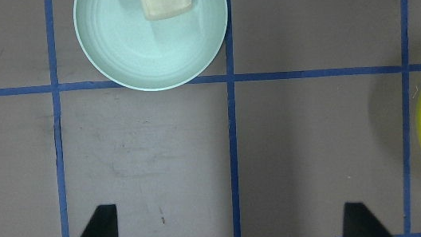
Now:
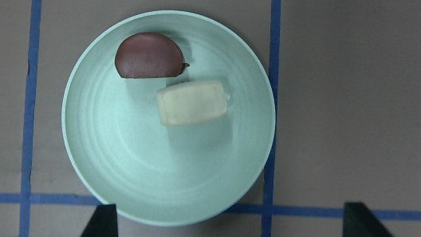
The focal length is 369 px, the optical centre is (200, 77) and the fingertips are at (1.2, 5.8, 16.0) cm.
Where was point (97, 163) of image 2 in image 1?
[104, 55]
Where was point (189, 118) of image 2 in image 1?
[164, 10]
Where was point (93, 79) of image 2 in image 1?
out of view
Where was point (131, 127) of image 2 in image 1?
[125, 28]
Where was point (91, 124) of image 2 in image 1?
[96, 28]
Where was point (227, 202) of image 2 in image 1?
[199, 70]
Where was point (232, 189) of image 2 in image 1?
[202, 62]
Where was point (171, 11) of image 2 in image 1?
out of view
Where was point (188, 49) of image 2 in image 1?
out of view
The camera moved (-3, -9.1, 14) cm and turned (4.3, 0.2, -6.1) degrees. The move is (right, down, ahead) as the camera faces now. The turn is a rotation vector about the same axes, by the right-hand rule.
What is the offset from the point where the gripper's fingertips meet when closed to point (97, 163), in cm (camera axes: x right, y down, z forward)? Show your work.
In image 1: (104, 55)
Lens distortion: small
Corrected for the turn = (104, 55) rotated by (-4.3, -0.2, 6.1) degrees = (104, 73)
Disparity in y = 73 - 163 = -90 px
Pixels from centre = 73 - 77 = -4 px
Depth = (focal length * move down - pixels from centre * move ahead) / disparity = (369 * (-9.1) - (-4) * 14) / (-90) = (-3357.9 - (-56)) / (-90) = -3301.9 / (-90) = 36.7 cm
Right of the camera = (x - centre x) * depth / focal length = (97 - 200) * 36.7 / 369 = -10.2 cm
Down from the camera = (y - centre y) * depth / focal length = (163 - 77) * 36.7 / 369 = 8.6 cm
From the fingertips = (right, down, depth) - fingertips = (-10.2, 8.6, 36.7) - (1.2, 5.8, 16.0) = (-11.4, 2.8, 20.7) cm
Is that point where the fingertips would close? no
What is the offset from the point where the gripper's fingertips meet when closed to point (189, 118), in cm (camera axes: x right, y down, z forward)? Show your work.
In image 1: (164, 10)
Lens distortion: small
Corrected for the turn = (164, 10) rotated by (-4.3, -0.2, 6.1) degrees = (169, 35)
Disparity in y = 35 - 118 = -83 px
Pixels from centre = 35 - 77 = -42 px
Depth = (focal length * move down - pixels from centre * move ahead) / disparity = (369 * (-9.1) - (-42) * 14) / (-83) = (-3357.9 - (-588)) / (-83) = -2769.9 / (-83) = 33.4 cm
Right of the camera = (x - centre x) * depth / focal length = (189 - 200) * 33.4 / 369 = -1.0 cm
Down from the camera = (y - centre y) * depth / focal length = (118 - 77) * 33.4 / 369 = 3.7 cm
From the fingertips = (right, down, depth) - fingertips = (-1.0, 3.7, 33.4) - (1.2, 5.8, 16.0) = (-2.2, -2.1, 17.4) cm
Is that point where the fingertips would close? no
